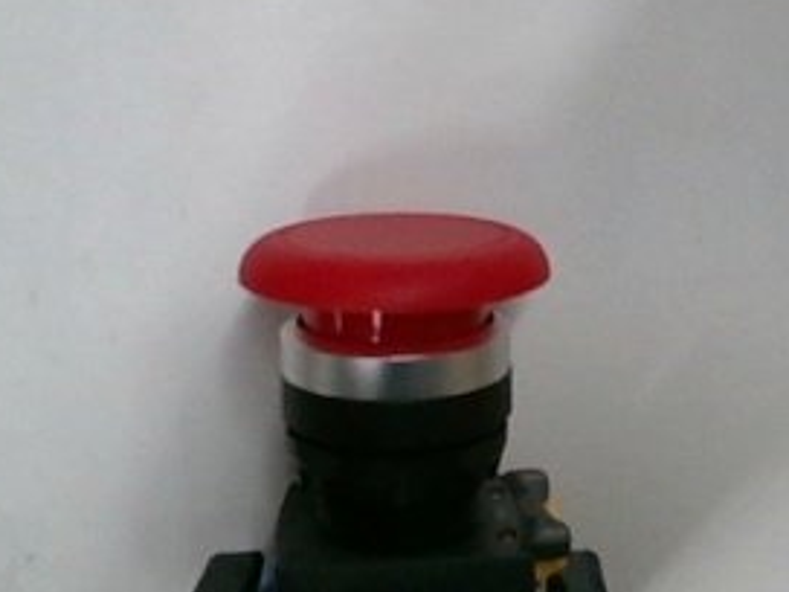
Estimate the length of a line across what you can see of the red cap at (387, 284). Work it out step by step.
True size ≈ 3.7 cm
Edge pixels: (245, 284), (538, 284)
Size in the image = 538 − 245 = 293 px
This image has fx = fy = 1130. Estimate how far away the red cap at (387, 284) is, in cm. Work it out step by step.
Depth = focal length × true size ÷ size in the image = 1130 × 3.7 ÷ 293 = 14.3 cm
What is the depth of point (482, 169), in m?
0.164
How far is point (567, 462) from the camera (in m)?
0.171
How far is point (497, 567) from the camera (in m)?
0.136
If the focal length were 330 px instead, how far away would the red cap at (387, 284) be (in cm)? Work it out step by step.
Depth = focal length × true size ÷ size in the image = 330 × 3.7 ÷ 293 = 4.2 cm
